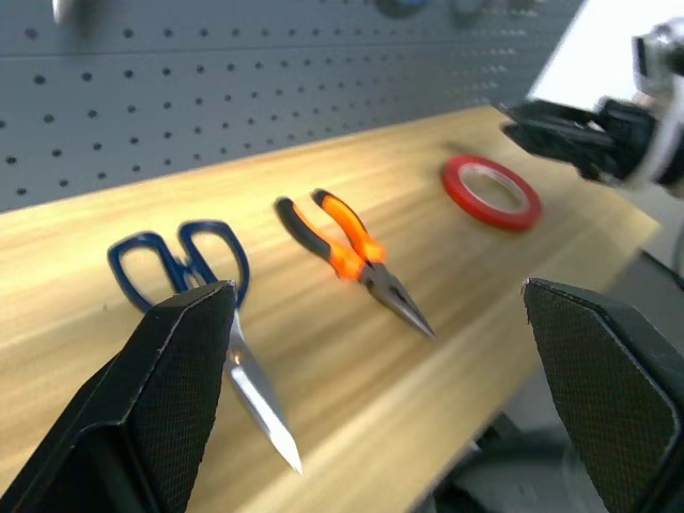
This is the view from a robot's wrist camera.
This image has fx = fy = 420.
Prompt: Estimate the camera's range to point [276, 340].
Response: Depth: 10.9 in.

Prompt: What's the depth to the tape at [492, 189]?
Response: It's about 18.7 in away.

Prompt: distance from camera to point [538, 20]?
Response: Point [538, 20] sits about 21.7 in away.

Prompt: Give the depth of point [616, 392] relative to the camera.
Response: About 2.7 in.

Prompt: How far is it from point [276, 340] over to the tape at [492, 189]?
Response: It's about 12.6 in.

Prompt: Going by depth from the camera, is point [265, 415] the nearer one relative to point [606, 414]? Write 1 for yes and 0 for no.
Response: 0

